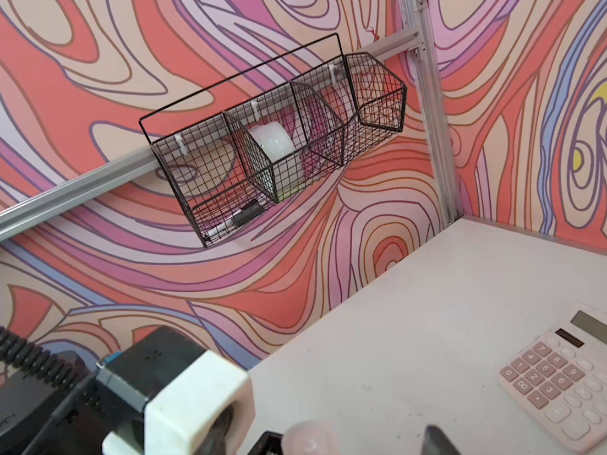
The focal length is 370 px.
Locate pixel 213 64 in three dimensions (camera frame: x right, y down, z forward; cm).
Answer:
(-14.0, -23.9, 59.3)

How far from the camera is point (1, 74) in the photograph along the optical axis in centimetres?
48.9

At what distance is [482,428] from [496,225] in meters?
0.463

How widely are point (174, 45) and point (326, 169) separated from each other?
0.929 feet

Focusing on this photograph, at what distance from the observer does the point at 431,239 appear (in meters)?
0.791

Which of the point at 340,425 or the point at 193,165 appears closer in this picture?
the point at 340,425

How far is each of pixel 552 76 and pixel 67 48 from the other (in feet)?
2.323

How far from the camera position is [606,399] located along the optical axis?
0.369m

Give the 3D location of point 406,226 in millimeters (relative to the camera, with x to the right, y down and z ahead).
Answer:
(237, 0, 835)

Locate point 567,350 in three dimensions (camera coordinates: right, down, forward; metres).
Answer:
(0.319, 0.139, 0.429)

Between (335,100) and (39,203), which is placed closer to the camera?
(39,203)

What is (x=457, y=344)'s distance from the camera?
20.84 inches

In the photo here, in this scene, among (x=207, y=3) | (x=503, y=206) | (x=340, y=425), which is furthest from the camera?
(x=503, y=206)

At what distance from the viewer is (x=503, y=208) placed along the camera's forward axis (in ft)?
2.475

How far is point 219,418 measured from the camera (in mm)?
125

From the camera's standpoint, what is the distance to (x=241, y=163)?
0.622 m

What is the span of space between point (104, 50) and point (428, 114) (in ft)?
1.967

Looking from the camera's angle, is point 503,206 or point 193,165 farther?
point 503,206

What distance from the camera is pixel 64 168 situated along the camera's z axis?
0.537 m

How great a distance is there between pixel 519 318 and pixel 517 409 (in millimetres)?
147

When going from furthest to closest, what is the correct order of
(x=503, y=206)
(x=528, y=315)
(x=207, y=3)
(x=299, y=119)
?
(x=503, y=206) > (x=299, y=119) > (x=207, y=3) > (x=528, y=315)

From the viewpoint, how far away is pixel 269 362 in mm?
649

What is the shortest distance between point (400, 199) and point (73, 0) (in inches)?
25.20
